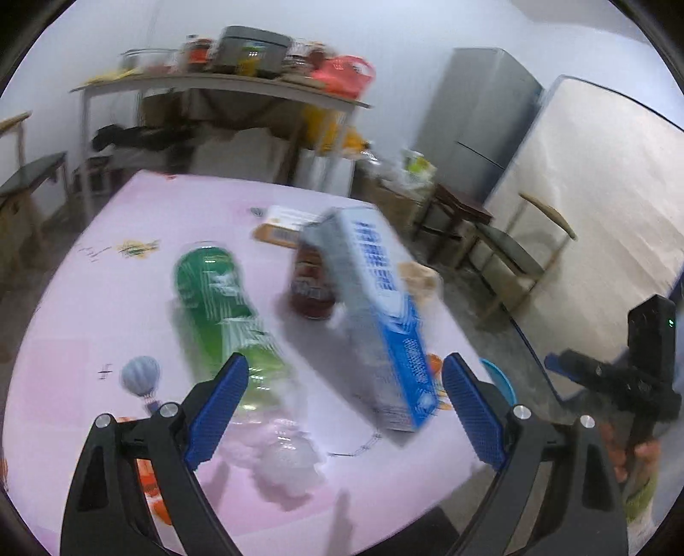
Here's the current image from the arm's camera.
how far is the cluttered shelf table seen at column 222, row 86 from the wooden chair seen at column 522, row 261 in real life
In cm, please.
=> Approximately 142.6 cm.
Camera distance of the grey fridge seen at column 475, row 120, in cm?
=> 137.7 cm or so.
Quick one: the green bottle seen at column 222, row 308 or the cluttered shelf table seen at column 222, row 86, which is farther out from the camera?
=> Farther: the cluttered shelf table
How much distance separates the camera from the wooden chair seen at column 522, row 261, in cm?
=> 103.9 cm or so.
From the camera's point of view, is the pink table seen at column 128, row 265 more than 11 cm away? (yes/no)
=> yes
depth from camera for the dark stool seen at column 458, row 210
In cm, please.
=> 130.9 cm or so.
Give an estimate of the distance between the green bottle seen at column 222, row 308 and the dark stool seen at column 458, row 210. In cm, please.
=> That's roughly 140.7 cm.
